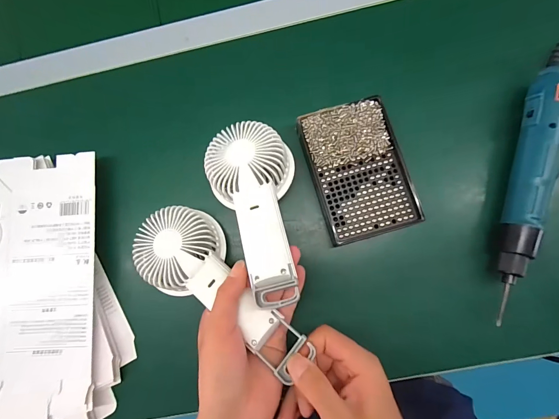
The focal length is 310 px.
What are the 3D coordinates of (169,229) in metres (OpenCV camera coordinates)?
(-0.105, 0.019, 0.286)

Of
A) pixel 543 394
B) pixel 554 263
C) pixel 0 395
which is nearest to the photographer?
pixel 0 395

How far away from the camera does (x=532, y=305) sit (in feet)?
1.08

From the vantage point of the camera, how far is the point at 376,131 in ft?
1.06

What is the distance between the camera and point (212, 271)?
277mm

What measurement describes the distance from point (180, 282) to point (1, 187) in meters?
0.23

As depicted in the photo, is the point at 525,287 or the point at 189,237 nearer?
the point at 189,237

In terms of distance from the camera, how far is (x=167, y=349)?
32.8cm

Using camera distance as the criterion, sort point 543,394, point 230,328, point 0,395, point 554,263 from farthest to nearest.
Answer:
1. point 543,394
2. point 554,263
3. point 0,395
4. point 230,328

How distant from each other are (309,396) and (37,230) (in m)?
0.31

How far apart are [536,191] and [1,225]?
53.3 centimetres

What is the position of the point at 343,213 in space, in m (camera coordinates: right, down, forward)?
(0.064, 0.004, 0.319)

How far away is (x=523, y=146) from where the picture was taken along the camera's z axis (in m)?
0.32

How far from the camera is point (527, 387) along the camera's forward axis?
111.1 centimetres

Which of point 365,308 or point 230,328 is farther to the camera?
point 365,308

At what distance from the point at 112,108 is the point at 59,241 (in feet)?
0.53

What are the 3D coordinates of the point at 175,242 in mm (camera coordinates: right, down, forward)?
(-98, 31, 281)

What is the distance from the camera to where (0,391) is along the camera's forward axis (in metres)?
0.28

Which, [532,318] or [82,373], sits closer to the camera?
[82,373]

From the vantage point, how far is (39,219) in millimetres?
307

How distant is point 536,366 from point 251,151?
137.3 centimetres

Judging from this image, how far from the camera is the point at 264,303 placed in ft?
0.83

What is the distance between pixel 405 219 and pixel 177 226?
0.738 feet
